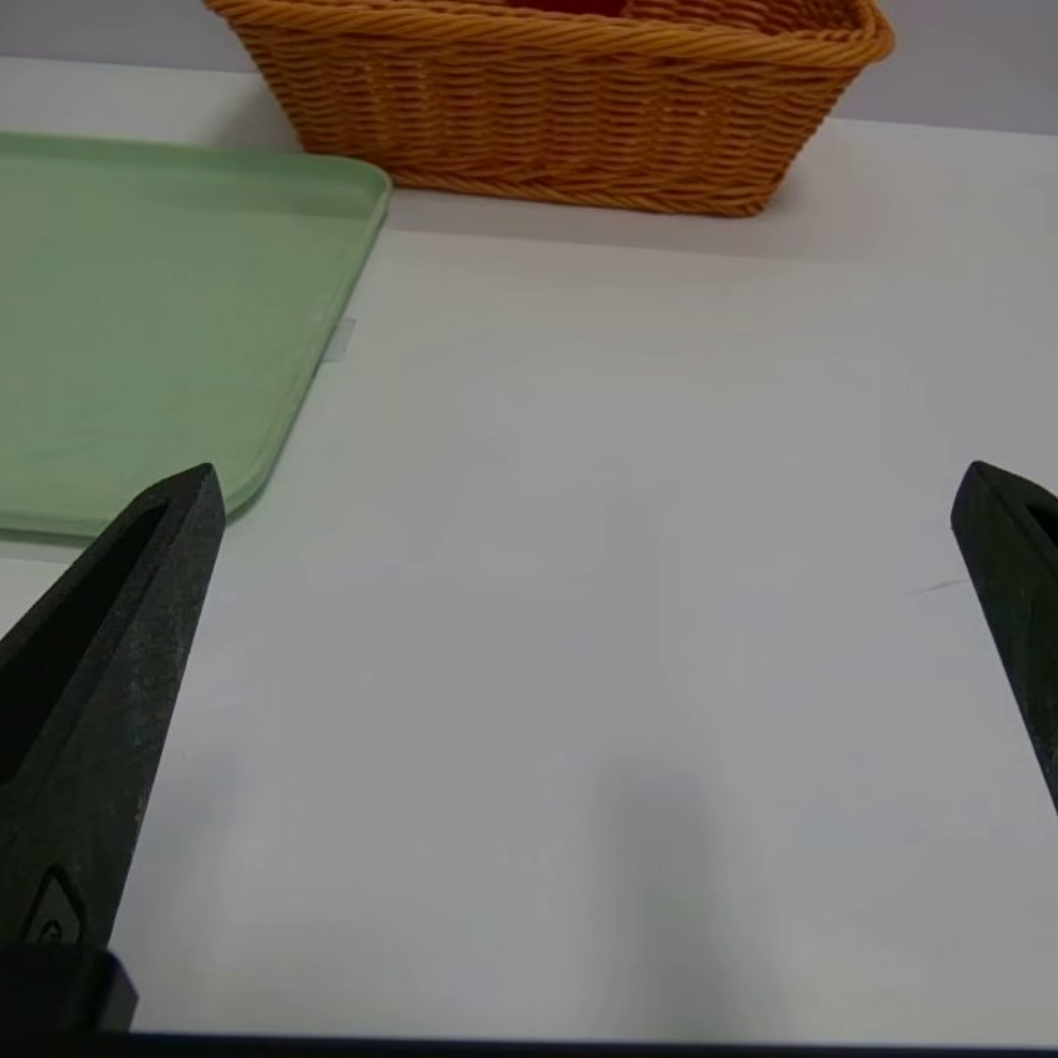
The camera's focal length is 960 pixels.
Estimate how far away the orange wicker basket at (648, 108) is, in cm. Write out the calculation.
True size ≈ 24.3 cm
Opposite edges: (282, 108), (830, 108)
Size in pixels = 830 − 282 = 548 px
Depth = focal length × true size ÷ size in pixels = 960 × 24.3 ÷ 548 = 42.6 cm
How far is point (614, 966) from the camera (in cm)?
18.8
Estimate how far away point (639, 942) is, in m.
0.191
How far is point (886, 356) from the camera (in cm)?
36.5
